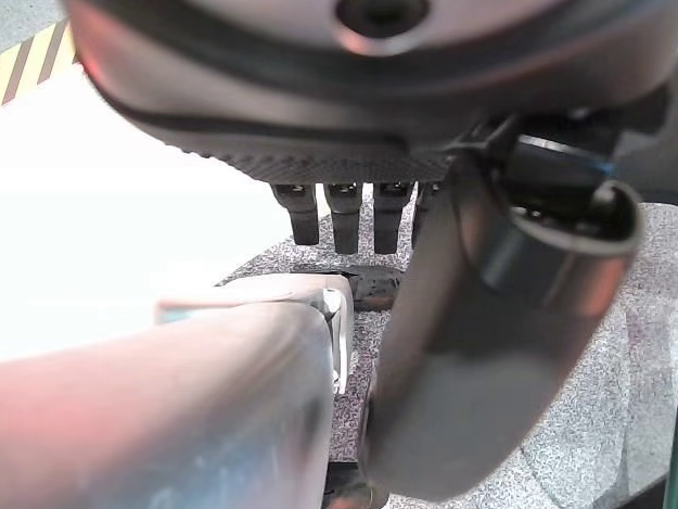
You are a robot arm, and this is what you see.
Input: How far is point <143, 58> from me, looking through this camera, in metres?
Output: 0.049 metres.
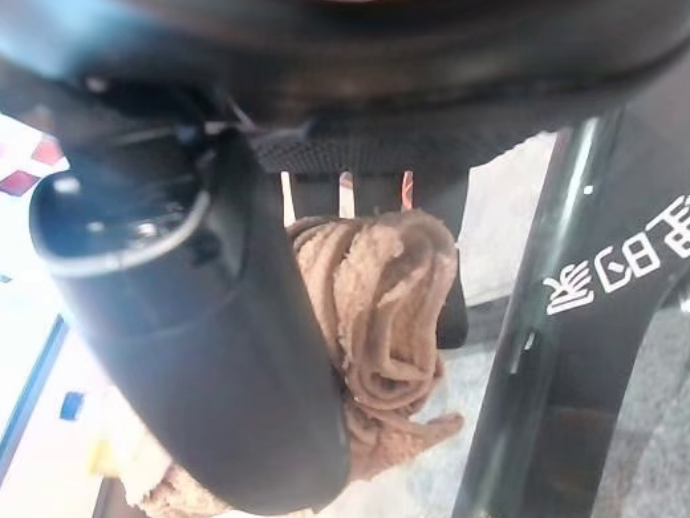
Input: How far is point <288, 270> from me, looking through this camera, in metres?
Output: 0.062 metres.
